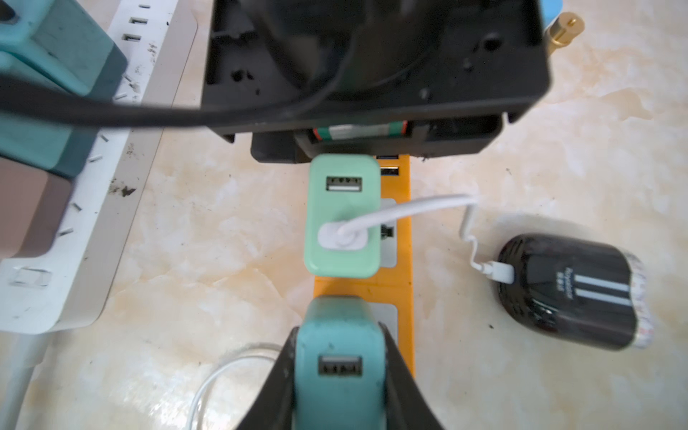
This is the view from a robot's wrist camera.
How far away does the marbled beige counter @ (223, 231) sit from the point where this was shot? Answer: Approx. 6.3 inches
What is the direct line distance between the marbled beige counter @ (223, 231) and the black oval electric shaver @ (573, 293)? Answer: Approx. 8.2 inches
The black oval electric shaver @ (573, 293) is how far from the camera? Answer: Approx. 5.2 inches
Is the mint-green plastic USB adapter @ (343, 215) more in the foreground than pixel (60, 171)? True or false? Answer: True
